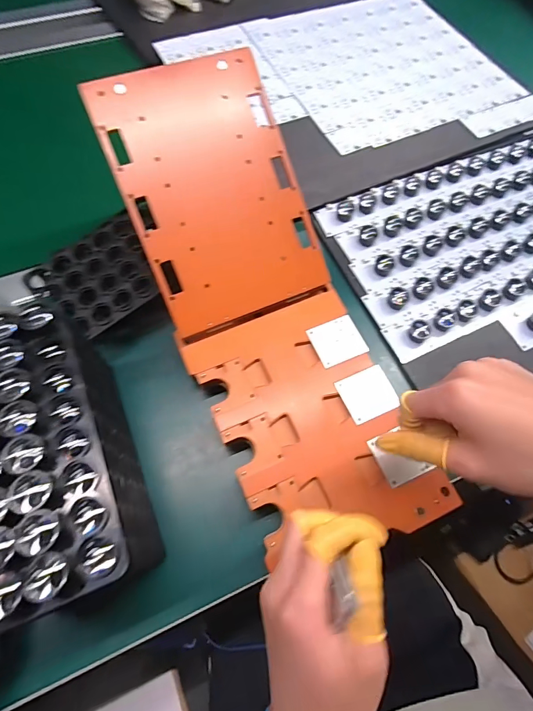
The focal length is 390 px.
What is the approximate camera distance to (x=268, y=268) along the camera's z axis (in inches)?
15.05

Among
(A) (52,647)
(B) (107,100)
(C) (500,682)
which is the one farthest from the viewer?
(C) (500,682)

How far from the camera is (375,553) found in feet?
0.758

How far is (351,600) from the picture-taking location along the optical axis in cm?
21.8

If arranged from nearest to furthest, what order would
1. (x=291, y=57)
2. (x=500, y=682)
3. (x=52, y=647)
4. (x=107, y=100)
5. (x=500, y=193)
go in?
(x=52, y=647), (x=107, y=100), (x=500, y=682), (x=500, y=193), (x=291, y=57)

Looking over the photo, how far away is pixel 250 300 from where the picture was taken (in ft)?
1.249

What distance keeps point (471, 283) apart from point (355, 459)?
257 millimetres

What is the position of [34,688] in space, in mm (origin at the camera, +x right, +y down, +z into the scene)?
(-175, 251, 293)

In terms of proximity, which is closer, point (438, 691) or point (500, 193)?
point (438, 691)

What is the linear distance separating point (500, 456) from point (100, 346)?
0.347m

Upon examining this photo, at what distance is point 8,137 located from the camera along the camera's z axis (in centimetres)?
71.9

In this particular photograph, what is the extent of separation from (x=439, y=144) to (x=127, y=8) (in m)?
0.539

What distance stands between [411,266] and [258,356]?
0.220 meters

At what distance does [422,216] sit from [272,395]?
11.68 inches

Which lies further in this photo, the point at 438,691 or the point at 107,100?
the point at 438,691

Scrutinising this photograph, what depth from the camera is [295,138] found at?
1.681ft

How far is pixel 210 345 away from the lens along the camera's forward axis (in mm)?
379

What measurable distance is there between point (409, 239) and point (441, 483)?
0.285 meters

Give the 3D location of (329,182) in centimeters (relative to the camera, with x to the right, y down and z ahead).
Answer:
(8.0, -21.9, 49.2)

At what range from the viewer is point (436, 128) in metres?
0.538

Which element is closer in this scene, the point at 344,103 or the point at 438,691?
the point at 438,691

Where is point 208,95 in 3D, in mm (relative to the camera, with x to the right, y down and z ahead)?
(-53, -239, 358)

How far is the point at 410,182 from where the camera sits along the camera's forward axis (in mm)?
496
